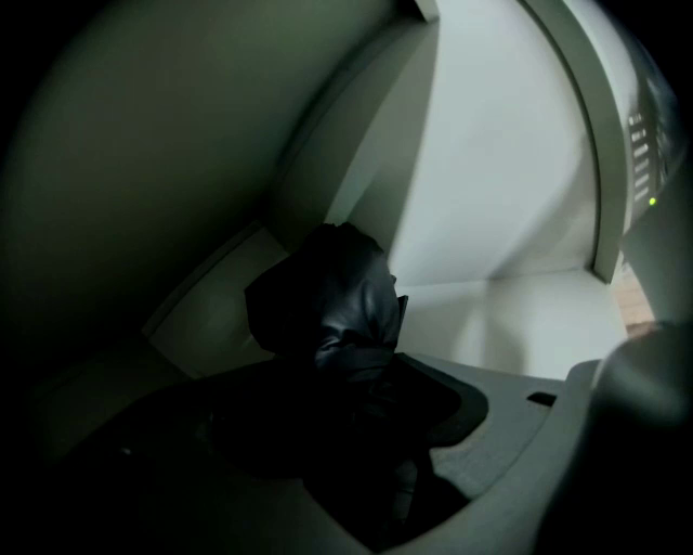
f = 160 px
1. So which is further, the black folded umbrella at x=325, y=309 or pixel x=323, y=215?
pixel x=323, y=215
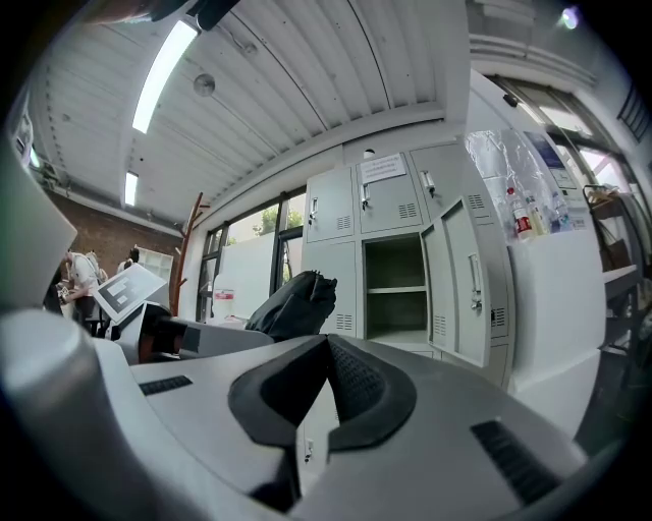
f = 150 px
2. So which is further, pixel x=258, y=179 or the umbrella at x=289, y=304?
pixel x=258, y=179
